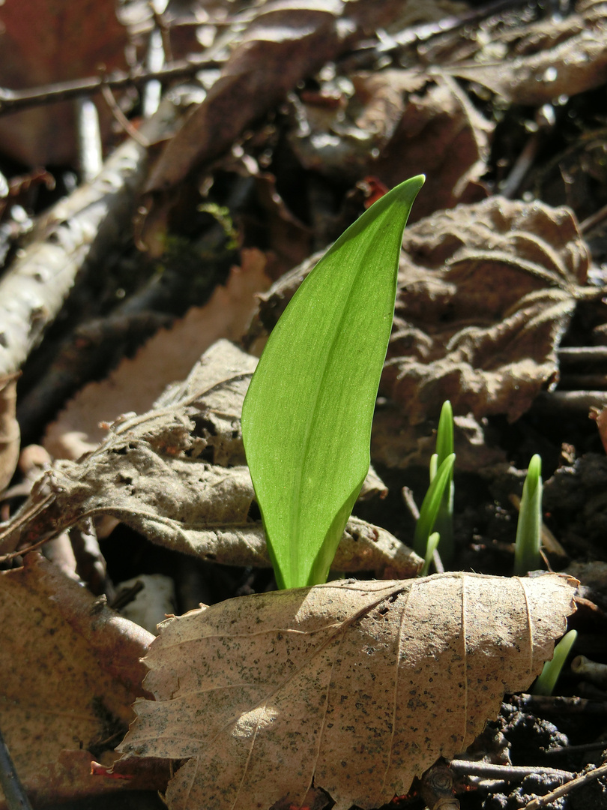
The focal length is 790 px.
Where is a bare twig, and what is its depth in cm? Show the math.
Location: (506, 770)
Edge pixels: (449, 766), (574, 775)
Span in the image = √((574 − 449)² + (775 − 766)²) = 125 px
True span ≈ 2.0 cm
Depth = focal length × true span / span in the image = 790 × 2.0 / 125 = 12.6 cm
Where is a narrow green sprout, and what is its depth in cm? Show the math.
Location: (323, 392)
Edge pixels: (277, 583), (401, 184)
Span in the image = √((401 − 277)² + (583 − 184)²) = 418 px
True span ≈ 6.3 cm
Depth = focal length × true span / span in the image = 790 × 6.3 / 418 = 11.9 cm
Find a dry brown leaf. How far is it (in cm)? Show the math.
Location: (186, 479)
Edge pixels: (57, 463), (419, 560)
Span in the image = √((419 − 57)² + (560 − 463)²) = 375 px
True span ≈ 7.3 cm
Depth = focal length × true span / span in the image = 790 × 7.3 / 375 = 15.4 cm
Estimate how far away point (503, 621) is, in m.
0.13
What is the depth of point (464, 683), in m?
0.13
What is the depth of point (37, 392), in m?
0.22
